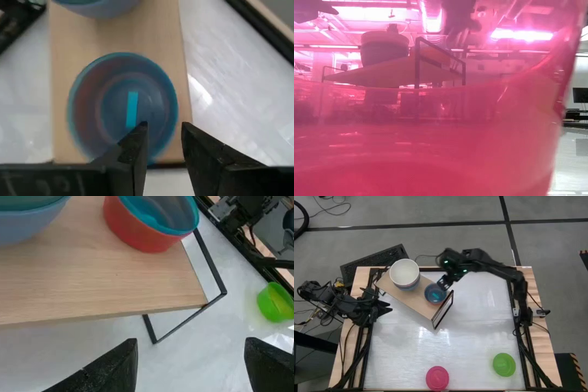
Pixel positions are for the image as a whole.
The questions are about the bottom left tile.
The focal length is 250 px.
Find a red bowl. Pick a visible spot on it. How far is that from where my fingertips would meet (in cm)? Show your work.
Where the fingertips would meet: pixel (191, 349), depth ≈ 11.0 cm
Red bowl: pixel (140, 238), depth ≈ 27.9 cm
Forward = object depth - fingertip depth = 27.9 - 11.0 = 16.9 cm
Right of the fingertips ≈ -4.2 cm
Down from the fingertips ≈ -9.5 cm
Distance = √(forward² + right² + down²) = √(16.9² + (-4.2)² + (-9.5)²) = 19.8 cm
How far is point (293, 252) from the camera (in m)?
2.461
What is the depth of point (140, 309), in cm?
26.3
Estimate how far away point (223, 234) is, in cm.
76.8
